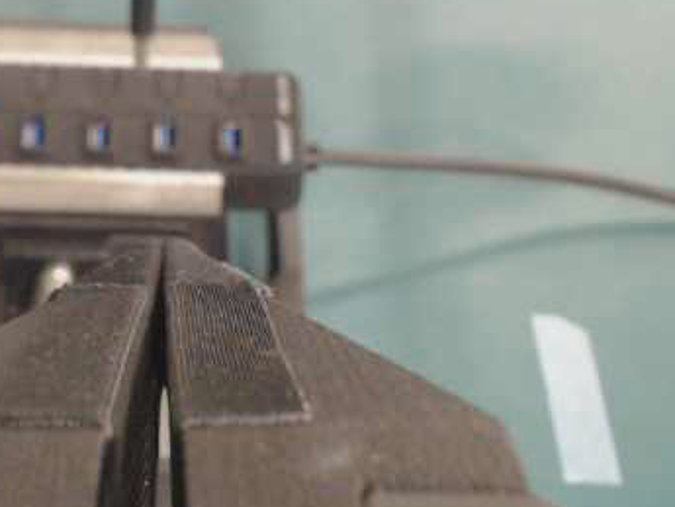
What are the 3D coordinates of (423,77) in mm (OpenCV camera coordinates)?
(32, -66, 471)

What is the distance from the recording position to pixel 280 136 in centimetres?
37.4

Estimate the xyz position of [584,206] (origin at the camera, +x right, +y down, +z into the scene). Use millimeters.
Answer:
(85, -16, 443)

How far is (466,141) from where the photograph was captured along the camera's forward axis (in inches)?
17.88

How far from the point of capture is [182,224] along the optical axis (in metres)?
0.357

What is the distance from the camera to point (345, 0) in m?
0.490

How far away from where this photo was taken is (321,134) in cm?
44.7

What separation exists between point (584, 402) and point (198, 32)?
17.1 centimetres

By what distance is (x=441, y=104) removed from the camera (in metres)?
0.463

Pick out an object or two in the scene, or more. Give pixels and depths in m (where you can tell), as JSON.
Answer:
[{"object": "USB", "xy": [143, 0]}, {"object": "fixed hub", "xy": [47, 130], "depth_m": 0.363}]

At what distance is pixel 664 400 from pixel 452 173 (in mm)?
104

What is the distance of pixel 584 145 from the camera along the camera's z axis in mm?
461

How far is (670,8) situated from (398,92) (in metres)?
0.126

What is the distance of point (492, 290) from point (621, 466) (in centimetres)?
6.9

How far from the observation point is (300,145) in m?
0.376
